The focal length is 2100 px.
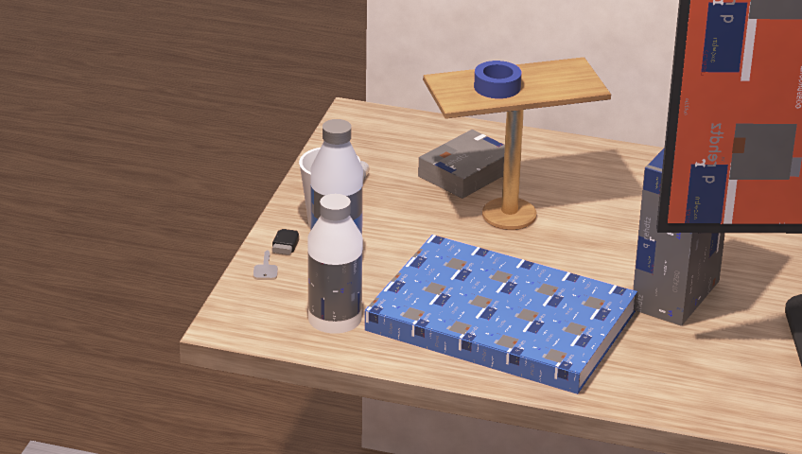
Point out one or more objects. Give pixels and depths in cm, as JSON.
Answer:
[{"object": "bottle", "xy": [335, 268], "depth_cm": 208.8}, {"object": "box", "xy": [463, 164], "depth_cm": 236.7}]

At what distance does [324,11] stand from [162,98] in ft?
1.552

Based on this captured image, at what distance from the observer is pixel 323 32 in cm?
415.4

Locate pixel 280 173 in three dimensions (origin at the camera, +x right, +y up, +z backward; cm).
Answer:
(-21.2, 9.4, -369.5)

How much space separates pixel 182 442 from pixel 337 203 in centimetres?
106.3

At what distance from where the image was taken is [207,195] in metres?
3.629

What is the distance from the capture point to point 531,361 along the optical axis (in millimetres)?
2058

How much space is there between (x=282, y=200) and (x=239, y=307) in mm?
216

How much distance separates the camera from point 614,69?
2617mm

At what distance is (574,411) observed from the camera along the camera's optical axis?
2.028 metres

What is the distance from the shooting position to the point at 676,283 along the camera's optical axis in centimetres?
213.0

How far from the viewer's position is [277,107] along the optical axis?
389.6 cm

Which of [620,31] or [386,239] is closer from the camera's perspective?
[386,239]

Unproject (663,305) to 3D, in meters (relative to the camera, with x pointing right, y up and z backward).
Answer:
(0.269, -0.080, -2.152)

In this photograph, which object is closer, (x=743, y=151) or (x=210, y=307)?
(x=743, y=151)

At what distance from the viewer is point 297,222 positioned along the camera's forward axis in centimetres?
230.6

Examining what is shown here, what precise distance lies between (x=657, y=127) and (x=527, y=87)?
454mm
